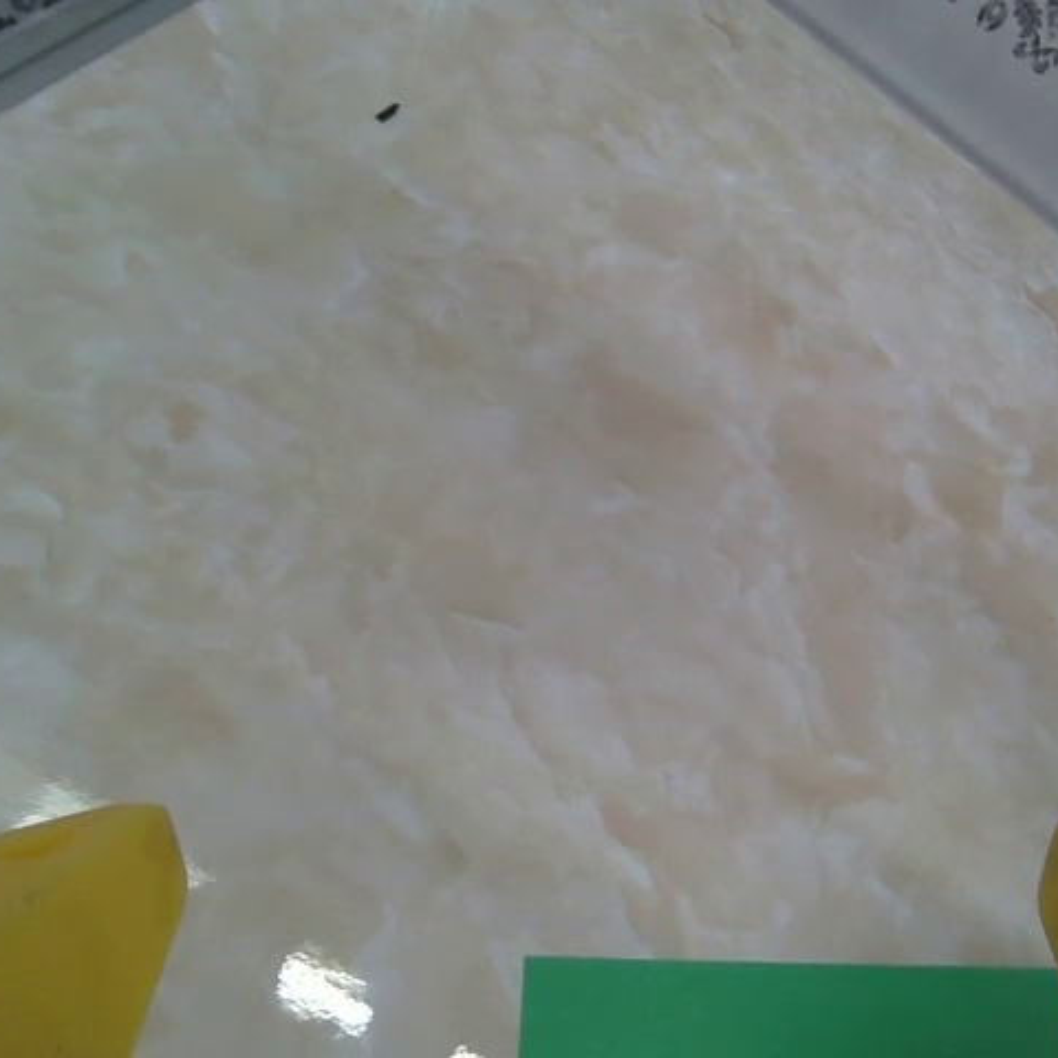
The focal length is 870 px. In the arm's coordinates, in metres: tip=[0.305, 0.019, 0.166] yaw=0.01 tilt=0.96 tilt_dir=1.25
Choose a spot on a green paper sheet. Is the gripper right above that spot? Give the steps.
Green paper sheet: pixel (589, 1008)
Going straight down, the gripper lands at: (362, 896)
Offset right in the image ≈ 0.063 m
Offset up in the image ≈ -0.027 m
Image right, in the arm's axes = (cos(yaw), sin(yaw)) = (cos(0.01), sin(0.01)) = (1.000, 0.010)
Image up, in the arm's axes = (-sin(yaw), cos(yaw)) = (-0.010, 1.000)
Move = offset right * image right + offset up * image up = 0.063 * (1.000, 0.010) + (-0.027) * (-0.010, 1.000) = (0.063, -0.026) m
Goal = tip + move = (0.305, 0.019) + (0.063, -0.026) = (0.368, -0.007) m
Length of the move = sqrt(0.063^2 + (-0.026)^2) = 0.068 m
Lined up (within 0.02 m)? 0.068 >= 0.02, so no
